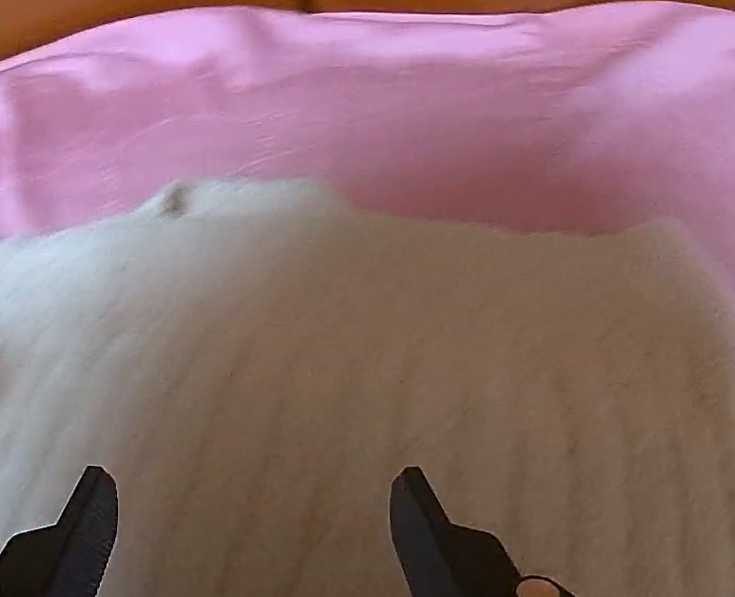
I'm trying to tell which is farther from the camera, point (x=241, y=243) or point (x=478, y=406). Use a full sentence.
Between point (x=241, y=243) and point (x=478, y=406), the object deeper in the scene is point (x=241, y=243).
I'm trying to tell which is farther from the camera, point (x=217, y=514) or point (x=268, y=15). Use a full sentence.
Between point (x=217, y=514) and point (x=268, y=15), the object deeper in the scene is point (x=268, y=15).
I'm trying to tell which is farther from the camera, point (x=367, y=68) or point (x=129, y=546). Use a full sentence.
Between point (x=367, y=68) and point (x=129, y=546), the object deeper in the scene is point (x=367, y=68).
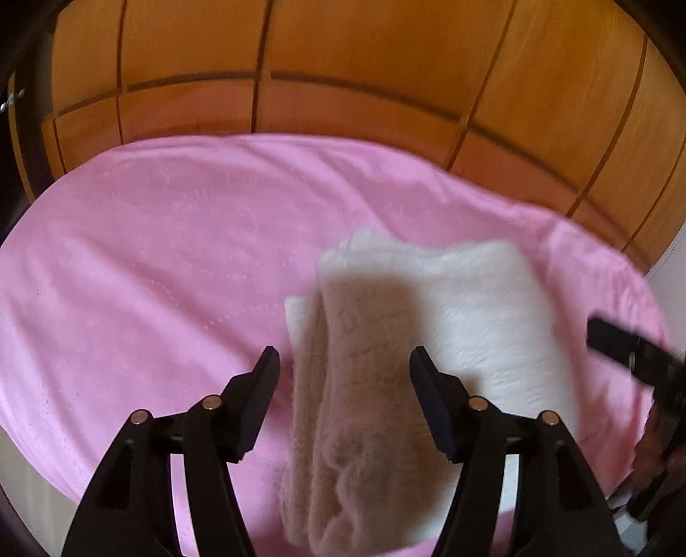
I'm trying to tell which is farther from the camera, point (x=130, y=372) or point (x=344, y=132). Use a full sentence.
Between point (x=130, y=372) and point (x=344, y=132), the object deeper in the scene is point (x=344, y=132).
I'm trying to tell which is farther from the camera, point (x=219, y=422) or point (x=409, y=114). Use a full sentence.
Between point (x=219, y=422) and point (x=409, y=114), the object deeper in the scene is point (x=409, y=114).
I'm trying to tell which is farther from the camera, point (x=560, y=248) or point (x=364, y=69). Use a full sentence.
Between point (x=560, y=248) and point (x=364, y=69), the object deeper in the scene is point (x=560, y=248).
